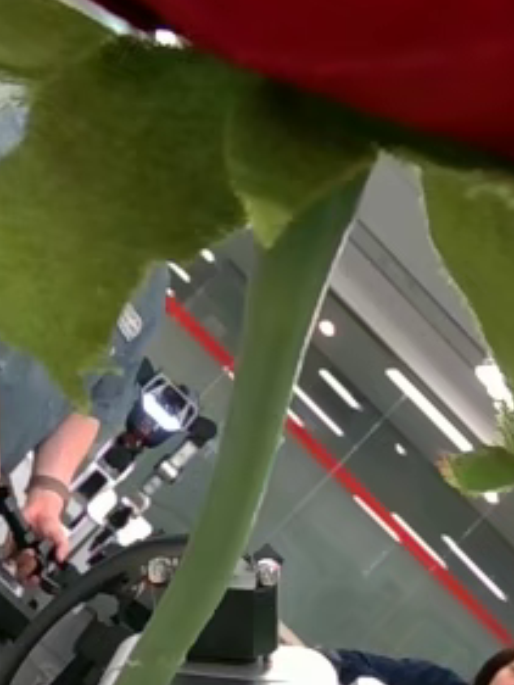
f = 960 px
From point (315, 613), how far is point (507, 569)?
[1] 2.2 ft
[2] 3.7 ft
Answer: 2
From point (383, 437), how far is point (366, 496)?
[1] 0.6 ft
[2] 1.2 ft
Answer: 2
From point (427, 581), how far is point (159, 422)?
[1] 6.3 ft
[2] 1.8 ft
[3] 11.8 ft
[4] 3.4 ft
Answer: 1
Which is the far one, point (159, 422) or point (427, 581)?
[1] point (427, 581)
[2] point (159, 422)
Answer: 1
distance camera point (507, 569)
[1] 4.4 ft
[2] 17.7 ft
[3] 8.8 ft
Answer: 2
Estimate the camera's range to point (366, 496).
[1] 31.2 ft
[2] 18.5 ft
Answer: 2
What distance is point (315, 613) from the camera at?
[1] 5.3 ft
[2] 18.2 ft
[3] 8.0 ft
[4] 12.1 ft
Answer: 2
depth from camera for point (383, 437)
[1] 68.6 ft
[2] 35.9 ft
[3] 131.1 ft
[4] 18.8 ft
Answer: 4
